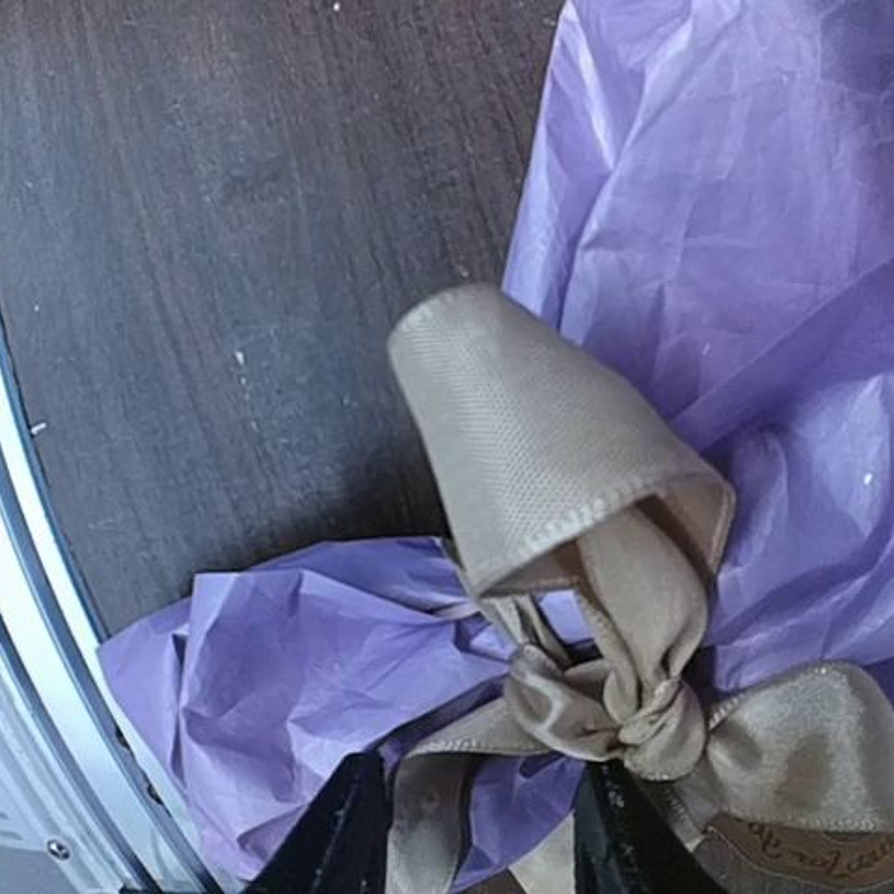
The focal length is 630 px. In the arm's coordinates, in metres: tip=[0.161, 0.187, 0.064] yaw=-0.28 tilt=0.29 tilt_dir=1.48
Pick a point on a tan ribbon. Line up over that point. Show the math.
Tan ribbon: pixel (568, 488)
Going straight down, the gripper lands at: (482, 750)
Error right in the picture ≈ 0.011 m
Error up in the picture ≈ 0.052 m
Picture right, in the arm's axes = (cos(yaw), sin(yaw)) = (cos(-0.28), sin(-0.28)) = (0.961, -0.276)
Picture up, in the arm's axes = (-sin(yaw), cos(yaw)) = (0.276, 0.961)
Move = error right × picture right + error up × picture up = 0.011 × (0.961, -0.276) + 0.052 × (0.276, 0.961) = (0.025, 0.047) m
Target = tip + move = (0.161, 0.187) + (0.025, 0.047) = (0.186, 0.234) m
Distance to move = √(0.025² + 0.047²) = 0.053 m
Already lined up (within 0.02 m)? 0.053 ≥ 0.02, so no
